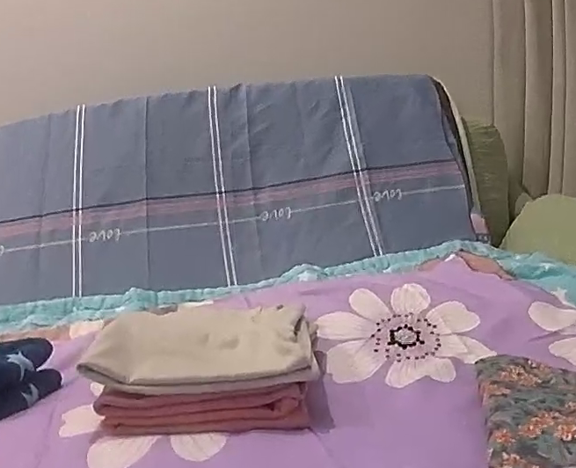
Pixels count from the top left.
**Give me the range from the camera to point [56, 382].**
Somewhere near 657 millimeters.

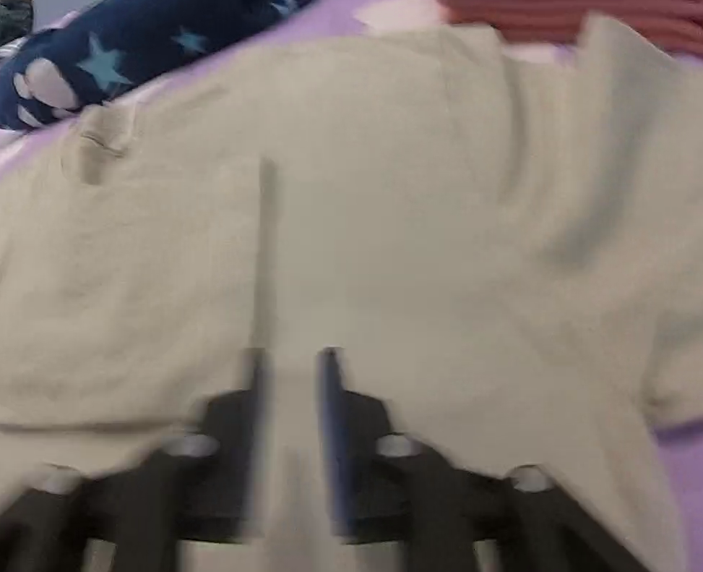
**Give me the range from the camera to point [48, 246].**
Somewhere near 211 millimeters.

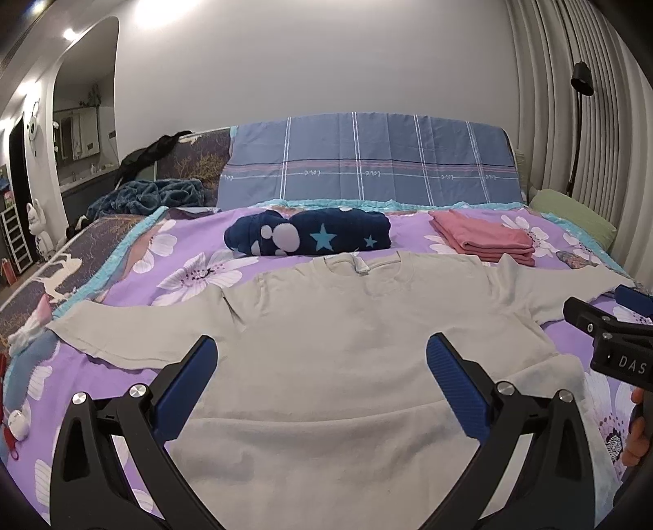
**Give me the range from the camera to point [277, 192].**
Somewhere near 949 millimeters.

